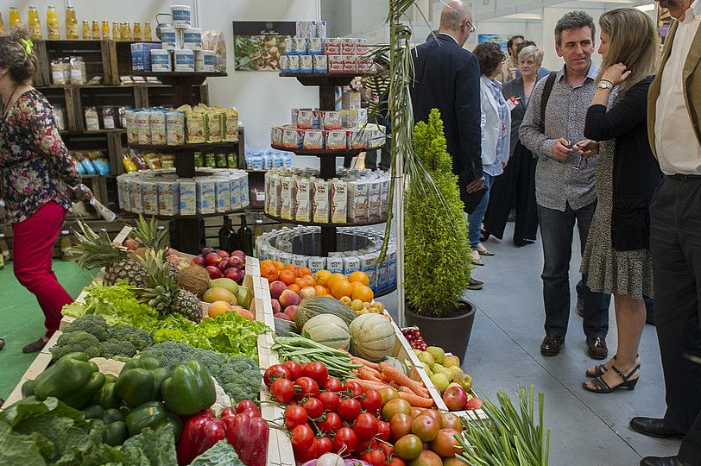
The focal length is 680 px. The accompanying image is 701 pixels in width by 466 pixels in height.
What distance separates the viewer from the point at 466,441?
218 cm

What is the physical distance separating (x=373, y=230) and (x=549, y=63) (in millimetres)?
5689

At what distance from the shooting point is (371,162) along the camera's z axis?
7.94 m

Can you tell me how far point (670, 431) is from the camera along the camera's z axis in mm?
3058

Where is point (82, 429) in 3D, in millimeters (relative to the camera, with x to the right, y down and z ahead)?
(-553, 408, 1460)

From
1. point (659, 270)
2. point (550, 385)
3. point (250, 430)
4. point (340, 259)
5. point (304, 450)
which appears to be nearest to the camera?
point (250, 430)

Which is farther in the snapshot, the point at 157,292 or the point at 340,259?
the point at 340,259

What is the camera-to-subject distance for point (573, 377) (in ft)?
12.4

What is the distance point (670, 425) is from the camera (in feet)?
9.99

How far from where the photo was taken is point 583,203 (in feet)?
12.1

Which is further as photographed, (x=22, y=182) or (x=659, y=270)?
(x=22, y=182)

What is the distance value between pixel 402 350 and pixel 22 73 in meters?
2.84

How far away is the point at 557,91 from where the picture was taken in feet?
12.5

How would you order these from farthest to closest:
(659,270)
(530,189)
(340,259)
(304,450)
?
(530,189), (340,259), (659,270), (304,450)

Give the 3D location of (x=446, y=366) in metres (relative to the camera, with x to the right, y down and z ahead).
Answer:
(0.45, 0.62, 3.15)

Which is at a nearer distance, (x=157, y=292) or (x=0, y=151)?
(x=157, y=292)

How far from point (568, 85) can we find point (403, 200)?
1144mm

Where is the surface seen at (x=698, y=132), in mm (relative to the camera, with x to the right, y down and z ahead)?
(1312, -379, 2461)

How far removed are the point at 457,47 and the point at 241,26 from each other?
4.00 metres

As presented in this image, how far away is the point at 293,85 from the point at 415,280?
4.70 metres

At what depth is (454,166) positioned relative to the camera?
4.69 m

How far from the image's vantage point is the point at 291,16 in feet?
26.0

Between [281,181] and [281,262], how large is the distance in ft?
2.00
